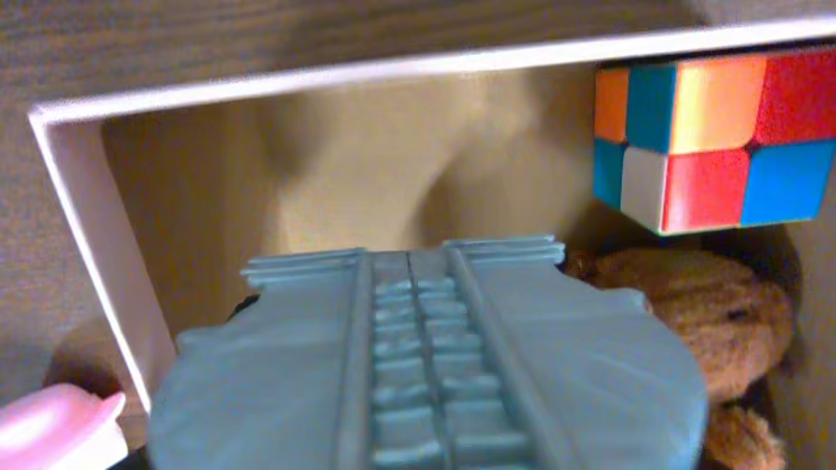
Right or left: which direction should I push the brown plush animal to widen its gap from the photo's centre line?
Right.
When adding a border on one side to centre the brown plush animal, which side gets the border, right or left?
Right.
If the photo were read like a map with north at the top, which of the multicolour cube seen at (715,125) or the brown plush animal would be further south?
The brown plush animal.
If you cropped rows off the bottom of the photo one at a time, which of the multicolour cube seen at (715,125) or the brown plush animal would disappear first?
The brown plush animal.
